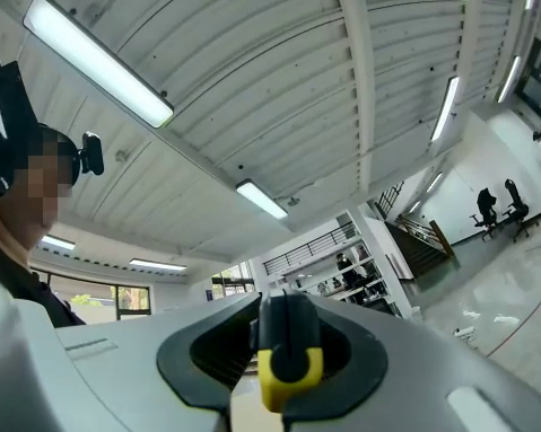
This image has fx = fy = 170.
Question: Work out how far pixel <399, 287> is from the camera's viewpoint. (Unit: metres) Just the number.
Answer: 2.61

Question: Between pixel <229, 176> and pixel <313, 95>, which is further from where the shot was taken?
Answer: pixel <229, 176>

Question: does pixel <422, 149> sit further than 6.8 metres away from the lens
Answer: no

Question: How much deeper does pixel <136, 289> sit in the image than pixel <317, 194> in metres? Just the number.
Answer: 0.49

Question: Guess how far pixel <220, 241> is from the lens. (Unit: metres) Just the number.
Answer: 3.64

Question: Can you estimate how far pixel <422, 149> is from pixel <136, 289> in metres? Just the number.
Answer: 7.91

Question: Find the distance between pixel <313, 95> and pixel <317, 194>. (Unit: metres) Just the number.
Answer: 1.99

